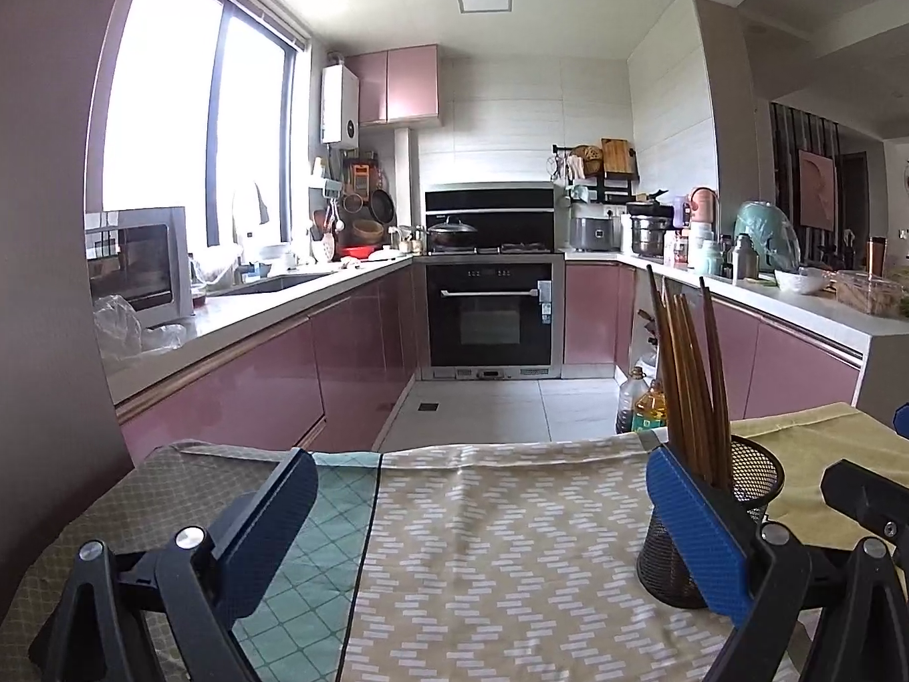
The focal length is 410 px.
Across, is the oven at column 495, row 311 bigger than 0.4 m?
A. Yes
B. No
A
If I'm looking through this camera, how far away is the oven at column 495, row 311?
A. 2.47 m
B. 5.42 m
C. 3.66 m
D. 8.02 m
A
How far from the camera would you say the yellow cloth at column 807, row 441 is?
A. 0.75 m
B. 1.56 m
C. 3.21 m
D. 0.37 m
D
